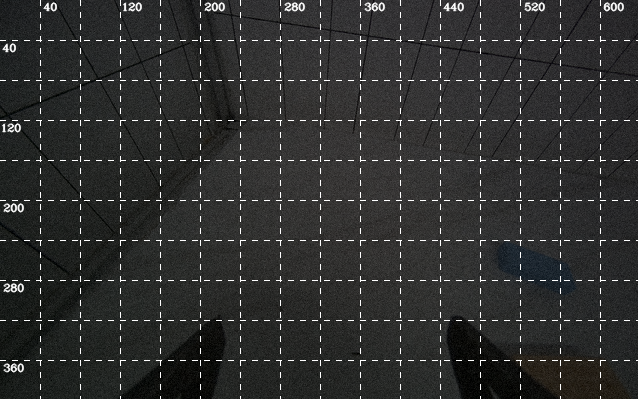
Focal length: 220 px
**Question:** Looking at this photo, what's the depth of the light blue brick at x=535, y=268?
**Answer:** The picture puts the light blue brick at x=535, y=268 at a depth of 22.0 centimetres.

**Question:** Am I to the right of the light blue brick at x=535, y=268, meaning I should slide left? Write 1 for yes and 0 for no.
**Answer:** 0

